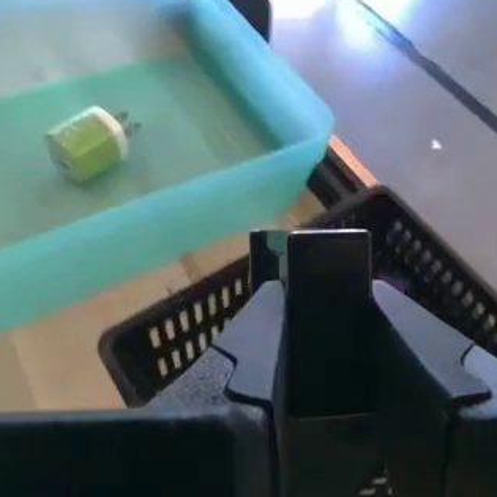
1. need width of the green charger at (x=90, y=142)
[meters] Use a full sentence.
The green charger at (x=90, y=142) has a width of 0.036 meters.
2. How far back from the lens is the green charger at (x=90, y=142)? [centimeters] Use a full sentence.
The camera sees the green charger at (x=90, y=142) at a depth of 28.4 centimeters.
